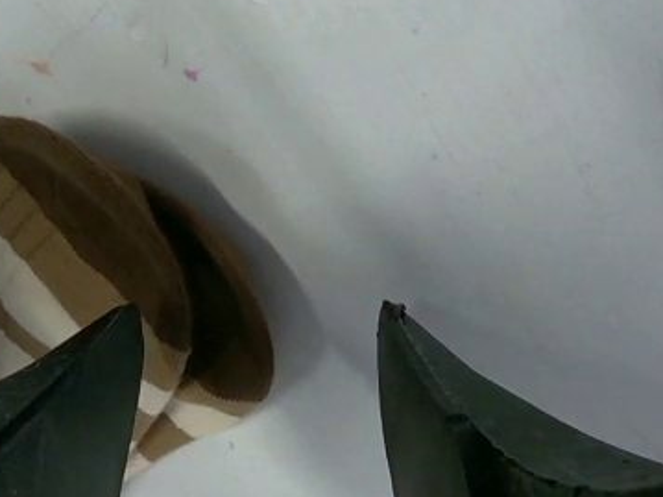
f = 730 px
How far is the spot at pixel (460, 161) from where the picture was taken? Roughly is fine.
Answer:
I'd say 14 centimetres.
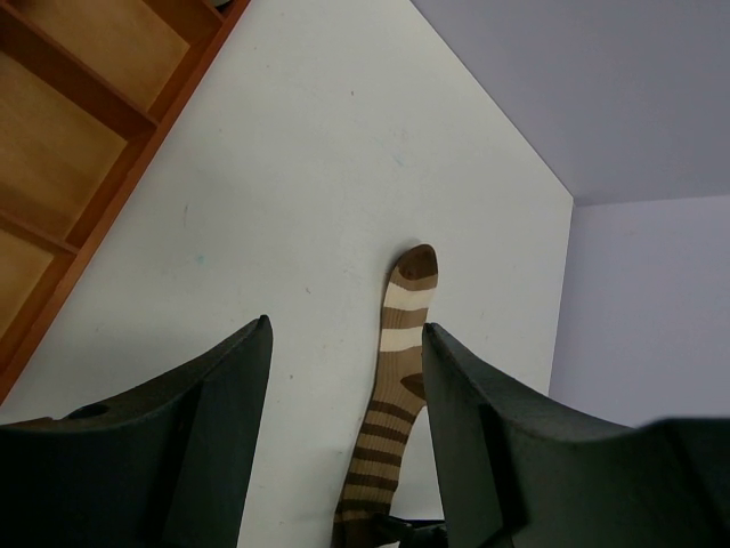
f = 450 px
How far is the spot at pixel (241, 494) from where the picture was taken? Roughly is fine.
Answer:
I'd say 12 centimetres.
